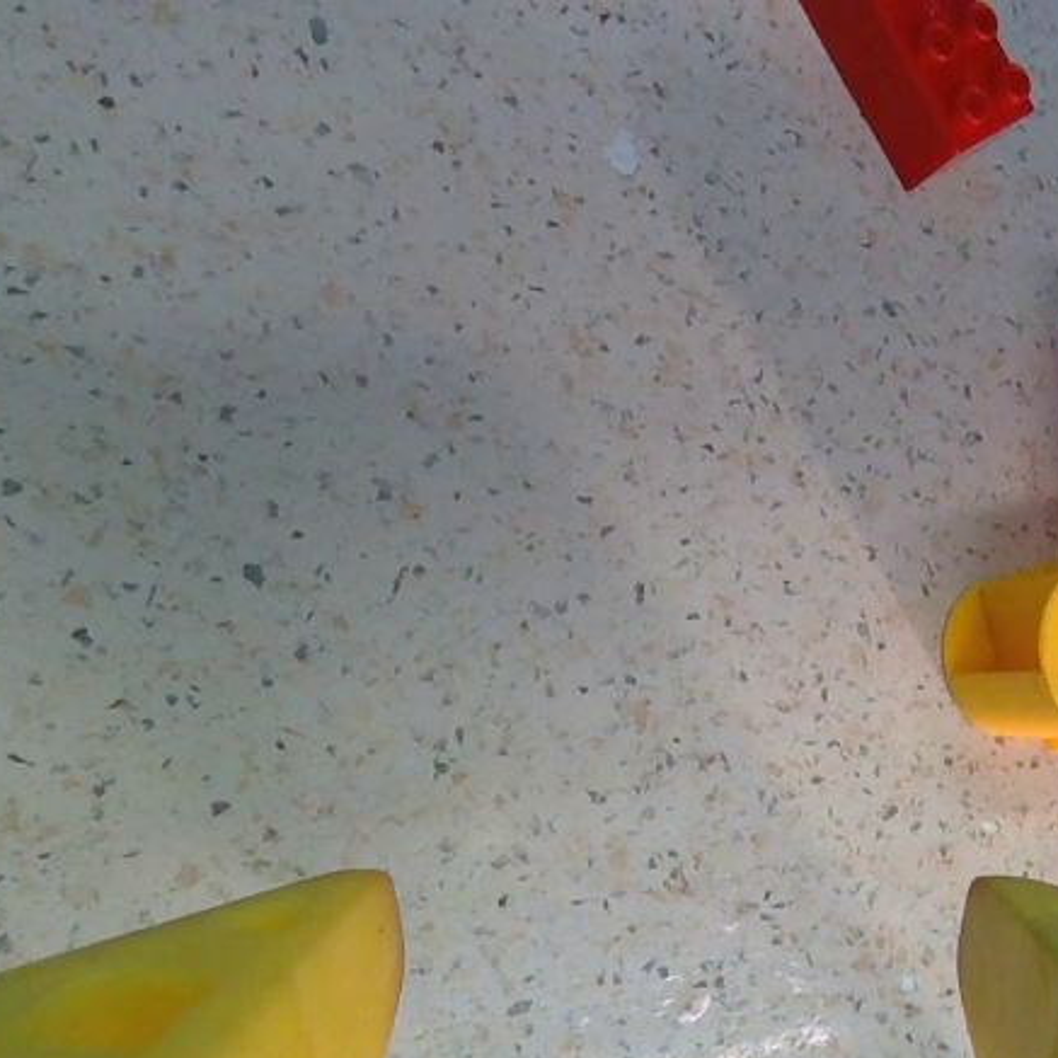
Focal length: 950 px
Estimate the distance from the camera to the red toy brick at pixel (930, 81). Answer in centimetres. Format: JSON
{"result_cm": 21.6}
